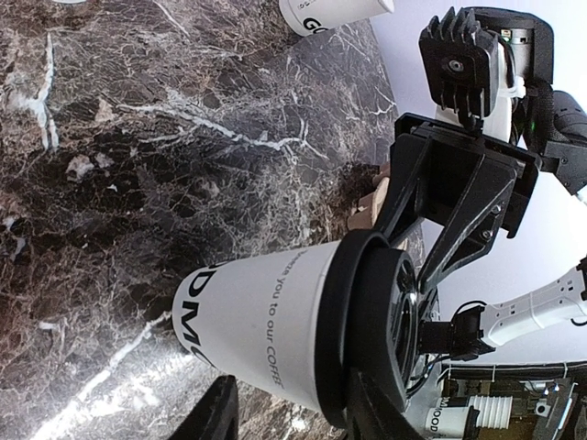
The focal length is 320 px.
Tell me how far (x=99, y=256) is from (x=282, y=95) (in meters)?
0.220

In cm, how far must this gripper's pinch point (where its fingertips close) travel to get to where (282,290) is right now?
3.8

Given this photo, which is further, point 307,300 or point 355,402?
point 307,300

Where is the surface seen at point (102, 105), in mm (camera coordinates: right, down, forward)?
(-104, -66, 150)

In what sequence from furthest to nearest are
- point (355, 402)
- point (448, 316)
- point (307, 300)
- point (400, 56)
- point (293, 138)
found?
point (448, 316) > point (400, 56) > point (293, 138) > point (307, 300) > point (355, 402)

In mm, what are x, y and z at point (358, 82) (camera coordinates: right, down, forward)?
(112, -216, 447)

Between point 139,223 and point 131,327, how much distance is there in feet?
0.194

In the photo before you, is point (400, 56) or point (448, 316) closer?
point (400, 56)

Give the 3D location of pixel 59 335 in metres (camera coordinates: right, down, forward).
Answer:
(-0.112, 0.057, 0.120)

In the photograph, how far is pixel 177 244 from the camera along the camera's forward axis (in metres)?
0.185

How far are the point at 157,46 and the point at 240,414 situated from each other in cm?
27.1

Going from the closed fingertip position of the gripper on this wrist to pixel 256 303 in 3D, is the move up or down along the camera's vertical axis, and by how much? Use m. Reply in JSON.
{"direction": "up", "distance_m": 0.021}

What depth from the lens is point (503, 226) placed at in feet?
0.596

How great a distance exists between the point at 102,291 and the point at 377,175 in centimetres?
38.2

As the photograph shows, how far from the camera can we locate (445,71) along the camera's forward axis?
0.425ft

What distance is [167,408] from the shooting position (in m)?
0.160

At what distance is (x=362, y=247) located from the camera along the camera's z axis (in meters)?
0.112

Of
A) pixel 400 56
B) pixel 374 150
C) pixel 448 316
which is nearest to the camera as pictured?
pixel 374 150

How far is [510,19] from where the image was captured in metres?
0.147

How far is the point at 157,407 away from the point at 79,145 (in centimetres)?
15.6

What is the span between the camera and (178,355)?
17.4 centimetres

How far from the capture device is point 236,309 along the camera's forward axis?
0.425ft

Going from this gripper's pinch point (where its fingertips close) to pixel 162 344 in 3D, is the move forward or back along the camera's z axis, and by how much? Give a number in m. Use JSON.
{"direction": "forward", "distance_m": 0.074}

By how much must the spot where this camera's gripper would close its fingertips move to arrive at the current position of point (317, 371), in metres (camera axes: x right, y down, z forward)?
(0.008, -0.004, 0.004)

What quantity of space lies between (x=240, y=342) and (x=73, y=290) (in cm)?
8.9

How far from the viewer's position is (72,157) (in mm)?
136

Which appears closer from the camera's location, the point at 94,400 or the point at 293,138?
the point at 94,400
